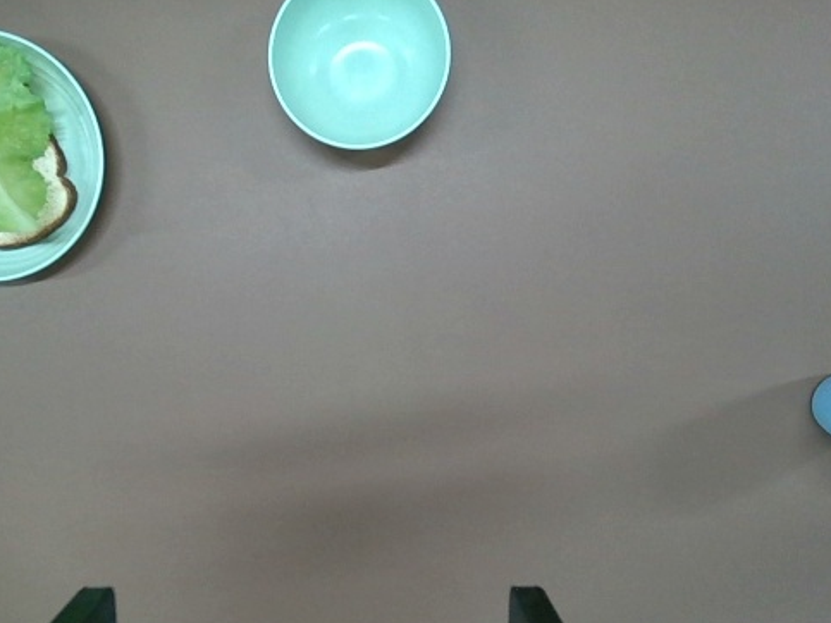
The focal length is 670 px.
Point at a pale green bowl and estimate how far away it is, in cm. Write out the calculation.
Pixel: (360, 40)
Edge pixels: (269, 55), (449, 55)
Size in the image = 449 - 269 = 180 px
Actual size ≈ 13.4 cm
Distance = focal length · actual size / size in the image = 670 · 13.4 / 180 = 49.9 cm
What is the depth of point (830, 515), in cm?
57.0
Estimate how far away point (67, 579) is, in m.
0.591
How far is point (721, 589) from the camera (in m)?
0.580
